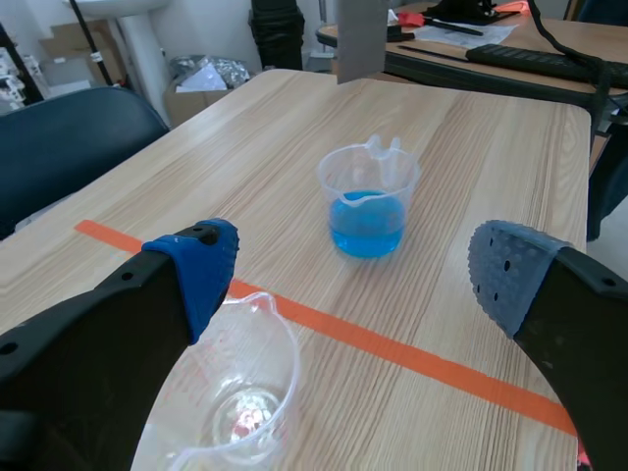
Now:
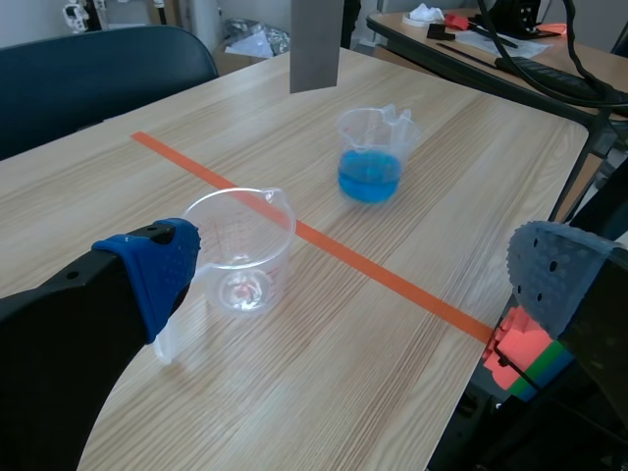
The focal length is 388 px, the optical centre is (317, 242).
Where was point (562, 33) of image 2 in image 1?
[522, 10]
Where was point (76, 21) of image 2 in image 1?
[10, 92]
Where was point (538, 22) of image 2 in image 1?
[493, 3]
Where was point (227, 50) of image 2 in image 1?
[178, 90]
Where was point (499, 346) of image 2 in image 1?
hidden
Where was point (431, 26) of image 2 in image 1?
[388, 29]
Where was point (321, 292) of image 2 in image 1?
[346, 404]
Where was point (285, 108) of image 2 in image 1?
[249, 154]
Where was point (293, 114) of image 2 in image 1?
[261, 160]
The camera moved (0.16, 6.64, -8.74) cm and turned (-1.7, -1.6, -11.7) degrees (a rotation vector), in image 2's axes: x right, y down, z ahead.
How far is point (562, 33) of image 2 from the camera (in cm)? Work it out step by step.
In image 1: (522, 10)
Lens distortion: small
Corrected for the turn = (522, 10) rotated by (1.7, 1.6, 11.7) degrees = (585, 40)
Shift in x = 585 − 562 = 23 px
Pixels from centre = 585 − 317 = 268 px
Depth = (focal length × move right − pixels from centre × move ahead) ÷ shift = (388 × 0.16 − 268 × (-8.74)) ÷ 23 = (62.08 − (-2342.32)) ÷ 23 = 2404.4 ÷ 23 = 104.5 cm
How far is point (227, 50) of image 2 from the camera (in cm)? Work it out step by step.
In image 1: (178, 90)
Lens distortion: small
Corrected for the turn = (178, 90) rotated by (1.7, 1.6, 11.7) degrees = (223, 54)
Shift in x = 223 − 227 = -4 px, too small to triangulate
Depth by eye ≈ 228.0 cm
